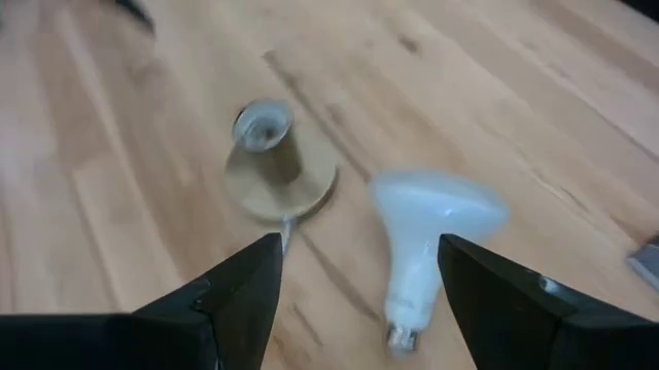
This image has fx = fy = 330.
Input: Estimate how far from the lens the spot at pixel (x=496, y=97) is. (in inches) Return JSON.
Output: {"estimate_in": 12.7}
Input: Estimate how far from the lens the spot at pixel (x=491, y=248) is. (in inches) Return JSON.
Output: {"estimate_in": 10.3}
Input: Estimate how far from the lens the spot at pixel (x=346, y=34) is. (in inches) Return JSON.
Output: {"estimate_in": 14.5}
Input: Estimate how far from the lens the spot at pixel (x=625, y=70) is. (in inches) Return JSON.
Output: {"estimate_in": 12.9}
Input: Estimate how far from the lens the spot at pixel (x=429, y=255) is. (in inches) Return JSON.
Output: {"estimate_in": 8.4}
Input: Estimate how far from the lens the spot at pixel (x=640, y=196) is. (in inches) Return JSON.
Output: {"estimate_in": 10.7}
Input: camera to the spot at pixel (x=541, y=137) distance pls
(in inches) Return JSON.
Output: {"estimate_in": 11.8}
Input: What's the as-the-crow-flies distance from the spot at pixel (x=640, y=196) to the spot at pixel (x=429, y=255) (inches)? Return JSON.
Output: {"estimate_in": 8.0}
